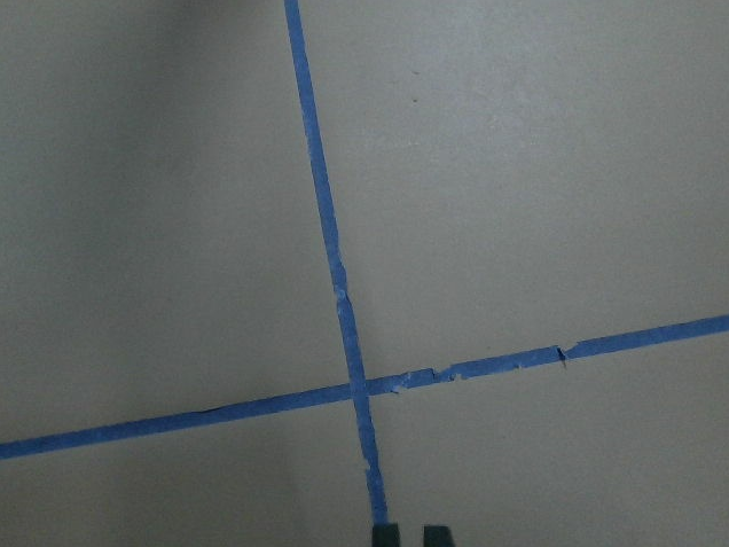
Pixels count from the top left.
I need to know if the spot at pixel (359,470) is closer than 8 inches to the camera. (yes/no) -> no
Find the real distance, not the image one, between the spot at pixel (677,118) and the spot at pixel (359,470). -> 12.2 inches
Measure how far the spot at pixel (634,328) and the spot at pixel (434,466) are from each other. -> 5.9 inches
Looking at this photo, what's the depth of the spot at pixel (634,328)? -> 12.9 inches
